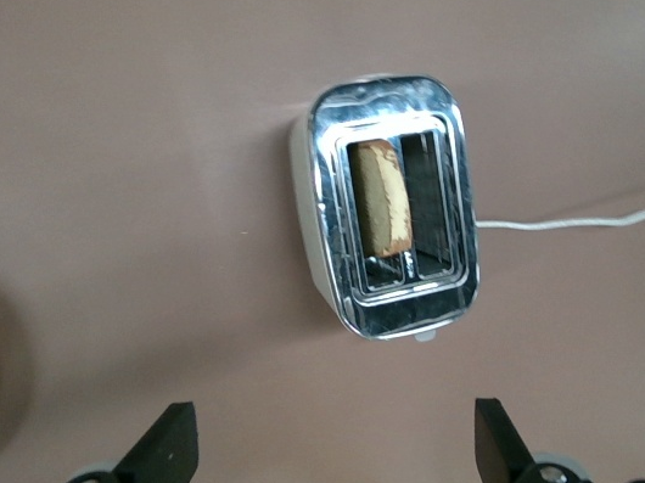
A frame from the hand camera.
- sideways + vertical offset from gripper axis to the bread
Reply in plain English.
- 22 mm right and 82 mm up, then it's aligned.
- how far is the bread in front of gripper along the direction its pointing
Reply in plain English.
- Close to 254 mm.
